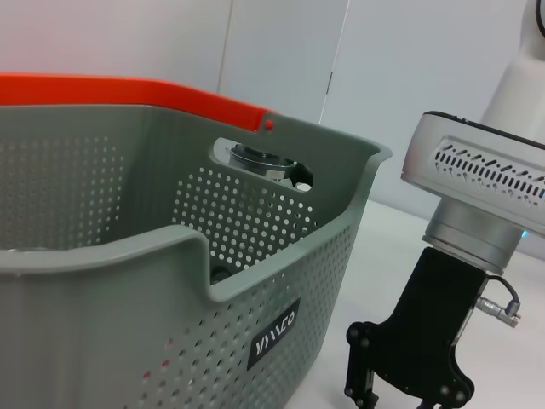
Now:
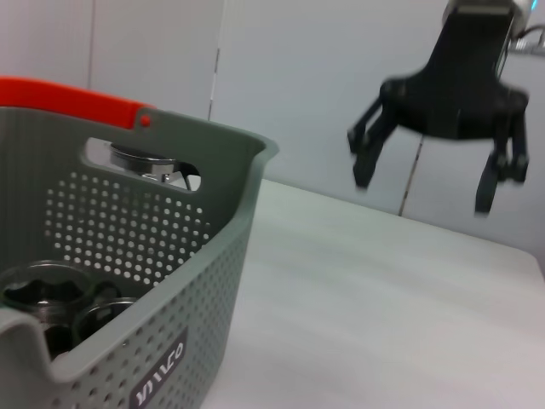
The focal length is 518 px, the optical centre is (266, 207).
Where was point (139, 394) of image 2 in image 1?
[258, 344]
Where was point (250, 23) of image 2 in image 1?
[365, 48]
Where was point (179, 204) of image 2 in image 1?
[291, 201]
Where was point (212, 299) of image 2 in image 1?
[321, 281]
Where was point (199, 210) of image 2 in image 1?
[310, 209]
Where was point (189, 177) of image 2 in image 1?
[297, 184]
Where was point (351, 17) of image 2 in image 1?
[468, 44]
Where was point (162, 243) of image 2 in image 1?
[272, 237]
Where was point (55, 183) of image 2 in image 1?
[185, 176]
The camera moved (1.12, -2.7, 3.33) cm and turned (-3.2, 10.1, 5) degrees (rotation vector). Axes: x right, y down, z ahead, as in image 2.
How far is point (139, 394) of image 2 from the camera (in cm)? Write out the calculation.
In image 1: (258, 344)
Lens distortion: small
Corrected for the turn = (258, 344) rotated by (3.2, -10.1, -5) degrees = (177, 320)
Parallax in y = 320 - 394 = -74 px
Pixels from centre = 320 - 207 = 113 px
Depth = (focal length · move down - pixels from centre · move ahead) / parallax = (518 · (-2.7) - 113 · 3.33) / (-74) = (-1398.6 - 376.29) / (-74) = -1774.89 / (-74) = 24.0 cm
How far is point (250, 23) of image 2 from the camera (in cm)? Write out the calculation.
In image 1: (365, 48)
Lens distortion: small
Corrected for the turn = (365, 48) rotated by (3.2, -10.1, -5) degrees = (258, 14)
Parallax in y = 14 - 23 = -9 px, too small to triangulate
Depth ≈ 89.2 cm
